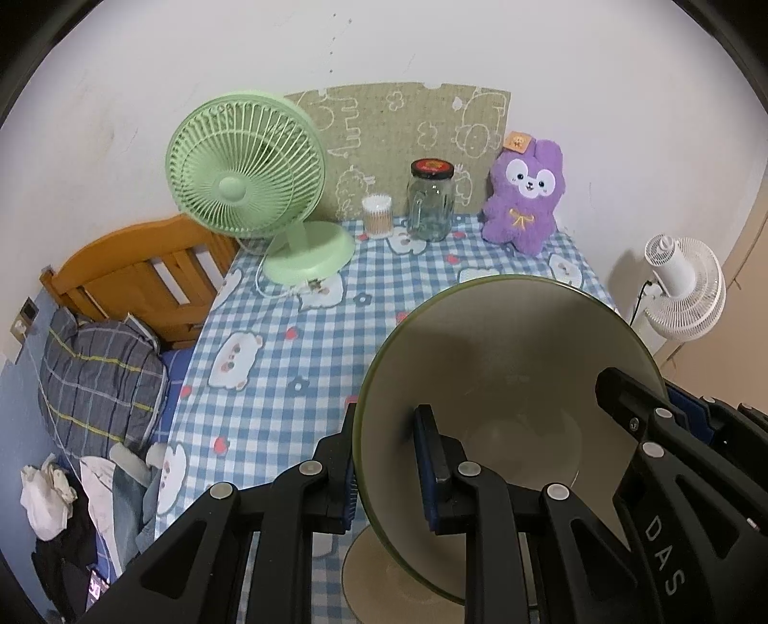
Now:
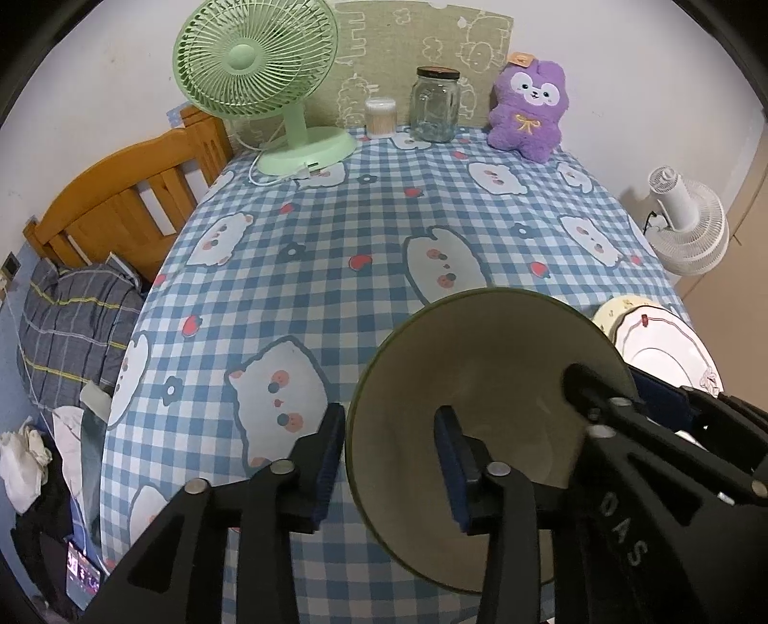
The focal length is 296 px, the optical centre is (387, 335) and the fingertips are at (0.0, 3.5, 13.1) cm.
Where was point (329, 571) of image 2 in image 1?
[330, 600]
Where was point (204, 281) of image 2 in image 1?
[226, 404]
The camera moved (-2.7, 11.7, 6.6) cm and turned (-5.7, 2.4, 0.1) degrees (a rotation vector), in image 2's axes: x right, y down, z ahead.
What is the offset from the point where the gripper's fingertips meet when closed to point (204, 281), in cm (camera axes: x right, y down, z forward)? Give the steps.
In image 1: (226, 404)
Lens distortion: too large to triangulate
Depth by eye ~ 27.3 cm
Right of the camera ~ -19.9 cm
Down from the camera ~ -5.9 cm
From the fingertips = (right, down, depth) - fingertips = (-19.9, -5.9, 27.3) - (0.0, 3.5, 13.1) = (-19.9, -9.4, 14.2) cm
Between the fingers? no
